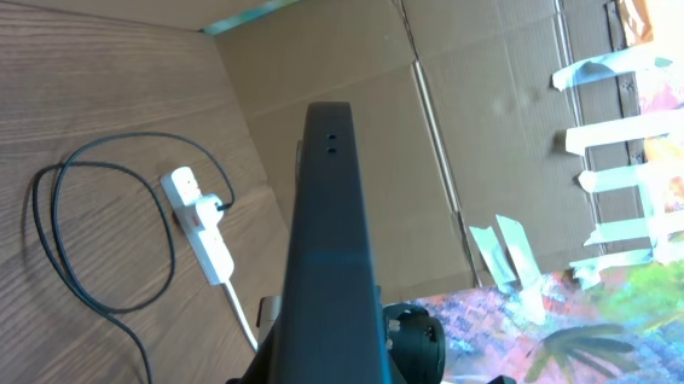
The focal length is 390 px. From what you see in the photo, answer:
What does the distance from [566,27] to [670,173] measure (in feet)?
1.35

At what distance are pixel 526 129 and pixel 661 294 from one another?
0.54m

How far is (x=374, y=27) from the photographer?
0.87 m

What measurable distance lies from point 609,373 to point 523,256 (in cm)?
42.6

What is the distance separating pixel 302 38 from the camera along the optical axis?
899 millimetres

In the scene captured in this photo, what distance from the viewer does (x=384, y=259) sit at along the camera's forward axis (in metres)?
1.04

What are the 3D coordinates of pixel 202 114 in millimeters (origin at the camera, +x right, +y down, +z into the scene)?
(-286, -160, 793)

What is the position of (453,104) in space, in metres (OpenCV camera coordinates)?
(0.256, -0.202, 0.905)

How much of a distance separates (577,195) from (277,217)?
2.385 ft

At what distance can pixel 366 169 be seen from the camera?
3.176ft

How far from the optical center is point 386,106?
920mm

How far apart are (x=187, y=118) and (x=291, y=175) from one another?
33.4 cm

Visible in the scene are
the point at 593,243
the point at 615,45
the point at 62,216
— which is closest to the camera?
the point at 62,216

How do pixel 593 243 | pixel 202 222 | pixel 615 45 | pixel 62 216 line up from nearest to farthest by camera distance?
pixel 62 216, pixel 202 222, pixel 615 45, pixel 593 243

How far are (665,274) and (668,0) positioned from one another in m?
0.62

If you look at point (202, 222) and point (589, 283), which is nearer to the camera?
point (202, 222)

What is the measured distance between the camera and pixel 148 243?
555 millimetres

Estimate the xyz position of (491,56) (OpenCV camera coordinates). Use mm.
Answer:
(330, -302, 870)

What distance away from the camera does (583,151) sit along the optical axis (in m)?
0.91

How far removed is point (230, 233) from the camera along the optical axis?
2.549 feet

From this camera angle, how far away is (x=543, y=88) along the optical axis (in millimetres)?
880

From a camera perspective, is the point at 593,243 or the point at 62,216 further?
the point at 593,243

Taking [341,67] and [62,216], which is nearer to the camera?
[62,216]
